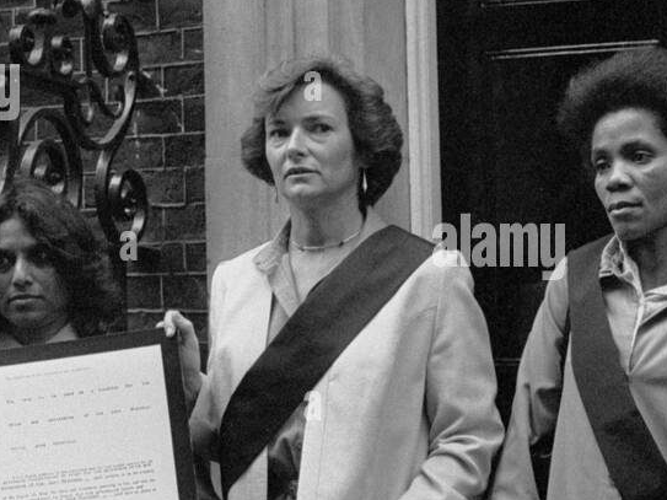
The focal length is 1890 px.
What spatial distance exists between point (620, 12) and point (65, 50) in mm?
1876

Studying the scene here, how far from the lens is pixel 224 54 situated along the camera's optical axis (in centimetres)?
614

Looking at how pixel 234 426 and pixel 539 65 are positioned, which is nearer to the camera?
pixel 234 426

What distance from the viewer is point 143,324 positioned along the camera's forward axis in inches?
245

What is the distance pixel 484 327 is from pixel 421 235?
5.71ft

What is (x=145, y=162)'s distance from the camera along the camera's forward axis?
6256mm

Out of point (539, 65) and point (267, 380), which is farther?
point (539, 65)

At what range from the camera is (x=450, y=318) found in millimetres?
4459

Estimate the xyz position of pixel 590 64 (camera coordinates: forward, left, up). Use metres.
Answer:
(6.25, -0.85, 0.62)

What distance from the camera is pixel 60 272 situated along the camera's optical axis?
458 cm

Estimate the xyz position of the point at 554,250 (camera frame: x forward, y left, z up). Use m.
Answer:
(6.26, -0.73, 0.00)

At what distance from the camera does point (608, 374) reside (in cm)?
418

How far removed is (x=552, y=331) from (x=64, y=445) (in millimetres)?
1145

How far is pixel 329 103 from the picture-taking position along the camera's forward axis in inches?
179

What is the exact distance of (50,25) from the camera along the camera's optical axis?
18.2 ft

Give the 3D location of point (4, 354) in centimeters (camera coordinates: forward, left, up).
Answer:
(435, 74, -24)

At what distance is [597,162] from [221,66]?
2.05 meters

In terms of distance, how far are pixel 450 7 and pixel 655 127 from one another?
86.1 inches

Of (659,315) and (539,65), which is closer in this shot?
(659,315)

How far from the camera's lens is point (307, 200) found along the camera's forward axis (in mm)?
4555

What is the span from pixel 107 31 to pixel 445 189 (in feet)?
4.02
